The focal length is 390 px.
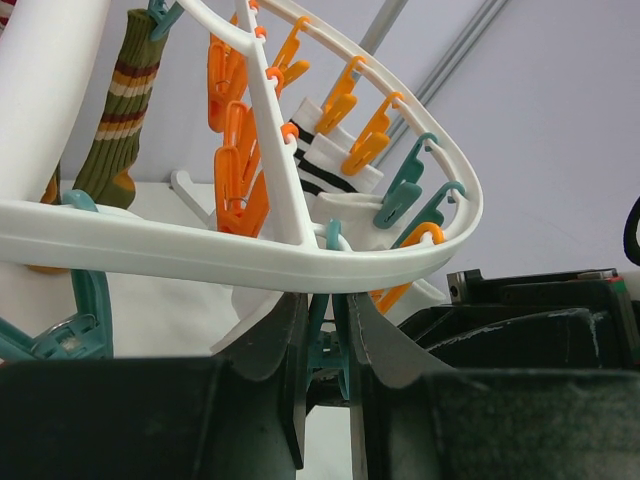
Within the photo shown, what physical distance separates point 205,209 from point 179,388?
676 mm

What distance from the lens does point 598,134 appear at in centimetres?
69.3

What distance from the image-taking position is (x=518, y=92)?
77.7 centimetres

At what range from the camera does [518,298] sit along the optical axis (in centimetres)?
17.4

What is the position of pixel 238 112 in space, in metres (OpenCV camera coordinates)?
(-0.047, -0.069, 0.211)

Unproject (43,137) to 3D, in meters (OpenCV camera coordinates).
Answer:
(-0.076, -0.028, 0.103)

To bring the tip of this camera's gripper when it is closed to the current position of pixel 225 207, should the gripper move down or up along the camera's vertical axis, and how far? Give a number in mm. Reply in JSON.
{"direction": "up", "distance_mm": 35}

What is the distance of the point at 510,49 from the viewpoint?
30.77 inches

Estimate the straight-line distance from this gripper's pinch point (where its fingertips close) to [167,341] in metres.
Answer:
0.429

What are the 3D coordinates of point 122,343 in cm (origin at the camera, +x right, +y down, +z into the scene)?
(-24.5, 12.4, 46.8)

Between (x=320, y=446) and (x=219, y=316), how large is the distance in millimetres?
233

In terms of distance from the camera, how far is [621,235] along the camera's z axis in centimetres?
68.1

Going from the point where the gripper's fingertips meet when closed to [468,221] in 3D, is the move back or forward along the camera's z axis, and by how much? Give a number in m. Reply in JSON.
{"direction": "forward", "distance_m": 0.033}

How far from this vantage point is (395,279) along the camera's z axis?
0.437 feet

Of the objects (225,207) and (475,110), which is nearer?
(225,207)

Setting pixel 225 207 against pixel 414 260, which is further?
pixel 225 207

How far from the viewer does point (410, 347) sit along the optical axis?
8.4cm

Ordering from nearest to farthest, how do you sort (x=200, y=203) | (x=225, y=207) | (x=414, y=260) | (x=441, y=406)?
1. (x=441, y=406)
2. (x=414, y=260)
3. (x=225, y=207)
4. (x=200, y=203)

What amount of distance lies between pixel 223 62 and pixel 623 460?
0.804 ft

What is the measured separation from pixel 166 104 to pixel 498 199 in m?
0.659

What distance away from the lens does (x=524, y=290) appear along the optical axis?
6.76 inches

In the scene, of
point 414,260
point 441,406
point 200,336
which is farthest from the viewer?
point 200,336

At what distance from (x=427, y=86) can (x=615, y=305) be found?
2.791 ft

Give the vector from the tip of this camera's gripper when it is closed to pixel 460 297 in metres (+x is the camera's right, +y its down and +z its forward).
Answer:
(0.070, 0.011, 0.056)

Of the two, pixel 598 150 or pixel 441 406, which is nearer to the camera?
pixel 441 406

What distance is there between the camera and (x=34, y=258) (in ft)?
0.275

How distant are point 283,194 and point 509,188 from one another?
782 mm
